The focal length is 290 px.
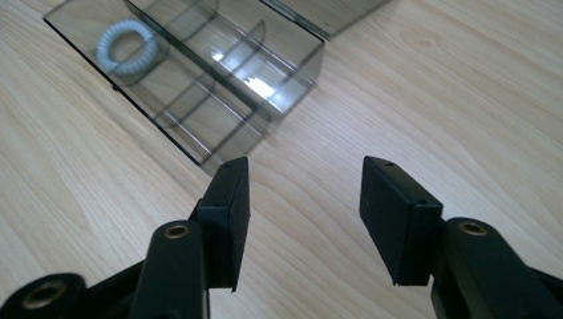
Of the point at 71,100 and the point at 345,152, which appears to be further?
the point at 71,100

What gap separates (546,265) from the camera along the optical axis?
0.190m

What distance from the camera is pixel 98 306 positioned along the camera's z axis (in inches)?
2.38

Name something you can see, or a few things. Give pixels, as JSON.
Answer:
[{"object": "clear compartment box", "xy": [219, 80]}, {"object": "pale coiled hair tie", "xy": [128, 45]}]

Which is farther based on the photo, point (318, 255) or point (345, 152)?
point (345, 152)

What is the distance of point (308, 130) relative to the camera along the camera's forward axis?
229 millimetres

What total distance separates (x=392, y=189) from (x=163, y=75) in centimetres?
23.3

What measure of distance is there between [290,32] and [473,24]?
16.3 cm

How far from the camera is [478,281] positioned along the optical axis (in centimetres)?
5.3

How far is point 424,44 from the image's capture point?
250 millimetres

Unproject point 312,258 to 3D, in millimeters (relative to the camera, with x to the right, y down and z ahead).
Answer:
(22, 69, 199)

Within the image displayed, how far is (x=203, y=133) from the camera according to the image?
233 mm

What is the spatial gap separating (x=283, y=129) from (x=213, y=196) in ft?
0.519

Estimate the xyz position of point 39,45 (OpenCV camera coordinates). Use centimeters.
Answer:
(-22.8, -10.7, 27.1)

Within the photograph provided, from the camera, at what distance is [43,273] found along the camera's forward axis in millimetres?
205

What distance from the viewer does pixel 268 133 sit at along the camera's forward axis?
231mm

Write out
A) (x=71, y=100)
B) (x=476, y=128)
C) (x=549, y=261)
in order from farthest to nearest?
(x=71, y=100) → (x=476, y=128) → (x=549, y=261)

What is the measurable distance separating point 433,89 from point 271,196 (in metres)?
0.158
